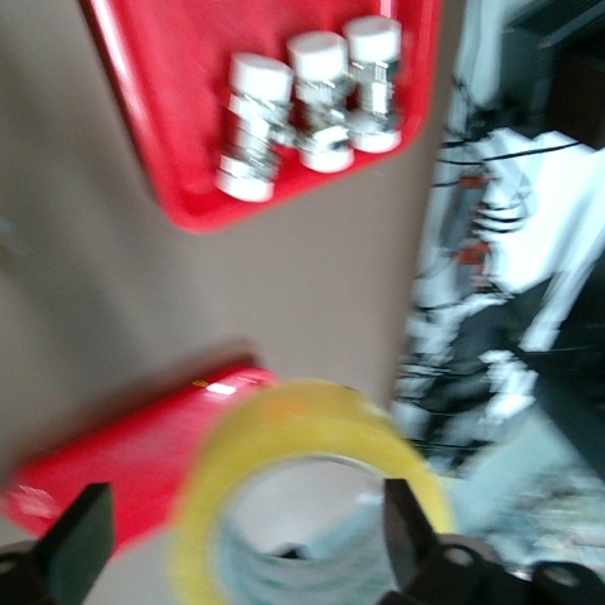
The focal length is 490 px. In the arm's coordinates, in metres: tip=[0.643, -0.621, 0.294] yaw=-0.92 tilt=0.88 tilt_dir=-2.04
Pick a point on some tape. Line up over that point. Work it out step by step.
Tape: pixel (304, 419)
Going straight down, the gripper lands at: (63, 118)
Error right in the picture ≈ 0.034 m
Error up in the picture ≈ -0.015 m
Picture right, in the arm's axes = (cos(yaw), sin(yaw)) = (cos(-0.92), sin(-0.92)) = (0.606, -0.796)
Picture up, in the arm's axes = (-sin(yaw), cos(yaw)) = (0.796, 0.606)
Move = error right · picture right + error up · picture up = 0.034 · (0.606, -0.796) + (-0.015) · (0.796, 0.606) = (0.009, -0.036) m
Target = tip + move = (0.643, -0.621) + (0.009, -0.036) = (0.652, -0.657) m
Length of the move = √(0.009² + (-0.036)²) = 0.037 m
Lined up to begin with (within 0.02 m)? 0.037 ≥ 0.02, so no
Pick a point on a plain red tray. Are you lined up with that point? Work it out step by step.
Plain red tray: pixel (167, 49)
Going straight down, the gripper lands at: (63, 118)
Error right in the picture ≈ 0.080 m
Error up in the picture ≈ 0.031 m
Picture right, in the arm's axes = (cos(yaw), sin(yaw)) = (cos(-0.92), sin(-0.92)) = (0.606, -0.796)
Picture up, in the arm's axes = (-sin(yaw), cos(yaw)) = (0.796, 0.606)
Move = error right · picture right + error up · picture up = 0.080 · (0.606, -0.796) + 0.031 · (0.796, 0.606) = (0.073, -0.045) m
Target = tip + move = (0.643, -0.621) + (0.073, -0.045) = (0.716, -0.666) m
Length of the move = √(0.073² + (-0.045)²) = 0.086 m
Lined up (within 0.02 m)? 0.086 ≥ 0.02, so no
